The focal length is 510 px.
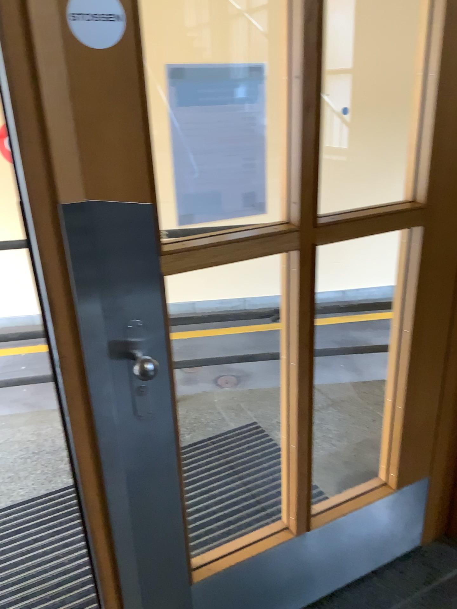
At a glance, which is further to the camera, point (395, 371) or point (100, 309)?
point (395, 371)

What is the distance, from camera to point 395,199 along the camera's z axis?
1.29 metres

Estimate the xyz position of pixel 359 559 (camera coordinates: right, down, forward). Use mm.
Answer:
(430, 851, 1653)

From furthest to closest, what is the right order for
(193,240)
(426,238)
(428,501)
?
(428,501) → (426,238) → (193,240)

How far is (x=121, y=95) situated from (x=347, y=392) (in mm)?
2198

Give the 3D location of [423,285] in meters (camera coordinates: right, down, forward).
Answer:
(0.53, -0.03, 1.36)

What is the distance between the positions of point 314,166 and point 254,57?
253 mm

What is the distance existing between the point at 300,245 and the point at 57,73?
1.96 feet

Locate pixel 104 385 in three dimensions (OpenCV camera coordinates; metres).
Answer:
(-0.25, 0.18, 1.04)

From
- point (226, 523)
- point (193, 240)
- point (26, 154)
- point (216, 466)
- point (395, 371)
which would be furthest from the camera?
point (216, 466)

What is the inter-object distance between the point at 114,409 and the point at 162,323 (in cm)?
21

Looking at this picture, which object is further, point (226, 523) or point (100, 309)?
point (226, 523)

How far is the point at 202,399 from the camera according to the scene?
276 centimetres

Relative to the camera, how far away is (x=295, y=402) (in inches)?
51.3

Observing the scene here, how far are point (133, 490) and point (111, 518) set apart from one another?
0.08 m

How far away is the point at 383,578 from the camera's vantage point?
1.68 metres

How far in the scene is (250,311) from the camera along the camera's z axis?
101 inches

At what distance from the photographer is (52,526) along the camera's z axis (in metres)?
1.91

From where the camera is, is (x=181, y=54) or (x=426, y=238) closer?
(x=181, y=54)

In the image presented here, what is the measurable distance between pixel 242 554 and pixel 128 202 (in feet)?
3.35

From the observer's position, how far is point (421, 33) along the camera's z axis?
1170 mm

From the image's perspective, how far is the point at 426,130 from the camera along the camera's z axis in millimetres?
1197

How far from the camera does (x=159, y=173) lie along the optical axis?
98 cm
